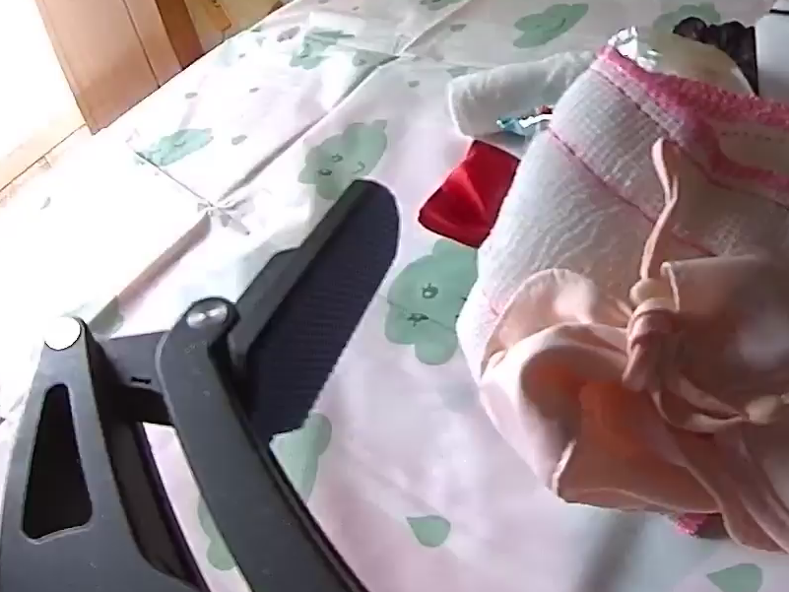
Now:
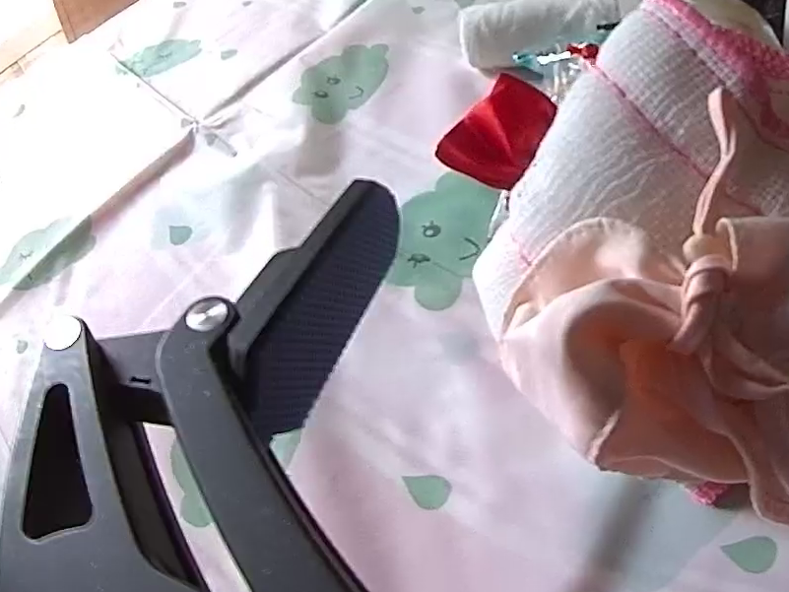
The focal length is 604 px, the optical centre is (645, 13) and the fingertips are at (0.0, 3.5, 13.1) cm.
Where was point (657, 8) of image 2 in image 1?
[603, 67]
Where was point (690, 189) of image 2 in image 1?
[640, 236]
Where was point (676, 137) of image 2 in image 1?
[623, 188]
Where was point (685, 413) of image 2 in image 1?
[646, 448]
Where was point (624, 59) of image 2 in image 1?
[573, 118]
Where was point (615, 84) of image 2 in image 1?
[565, 143]
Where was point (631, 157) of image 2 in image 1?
[582, 210]
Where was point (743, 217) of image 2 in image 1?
[689, 259]
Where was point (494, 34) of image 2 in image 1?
[480, 102]
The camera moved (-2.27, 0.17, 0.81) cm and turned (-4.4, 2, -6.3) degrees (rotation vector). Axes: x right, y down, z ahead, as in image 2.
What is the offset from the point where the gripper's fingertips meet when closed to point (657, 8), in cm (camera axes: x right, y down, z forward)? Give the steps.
Same point in image 1: (603, 67)
Lens distortion: small
Corrected for the turn = (603, 67) rotated by (4.4, -2, 6.3) degrees = (579, 15)
Shift in x = 579 − 657 = -78 px
Pixels from centre = 579 − 645 = -66 px
Depth = (focal length × move right − pixels from centre × move ahead) ÷ shift = (604 × (-2.27) − (-66) × 0.81) ÷ (-78) = (-1371.08 − (-53.46)) ÷ (-78) = -1317.62 ÷ (-78) = 16.9 cm
Right of the camera = (x − centre x) × depth ÷ focal length = (657 − 645) × 16.9 ÷ 604 = 0.3 cm
Down from the camera = (y − centre y) × depth ÷ focal length = (8 − 13) × 16.9 ÷ 604 = -0.1 cm
From the fingertips = (right, down, depth) − fingertips = (0.3, -0.1, 16.9) − (0.0, 3.5, 13.1) = (0.3, -3.6, 3.8) cm
Between the fingers? no
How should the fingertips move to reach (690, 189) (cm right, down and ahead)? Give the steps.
Same point in image 1: (640, 236)
Lens distortion: small
Corrected for the turn = (640, 236) rotated by (4.4, -2, 6.3) degrees = (598, 182)
Shift in x = 598 − 690 = -92 px
Pixels from centre = 598 − 645 = -47 px
Depth = (focal length × move right − pixels from centre × move ahead) ÷ shift = (604 × (-2.27) − (-47) × 0.81) ÷ (-92) = (-1371.08 − (-38.07)) ÷ (-92) = -1333.01 ÷ (-92) = 14.5 cm
Right of the camera ≈ 1.1 cm
Down from the camera ≈ 4.4 cm
From the fingertips = (right, down, depth) − fingertips = (1.1, 4.4, 14.5) − (0.0, 3.5, 13.1) = (1.1, 0.9, 1.4) cm
Between the fingers? maybe
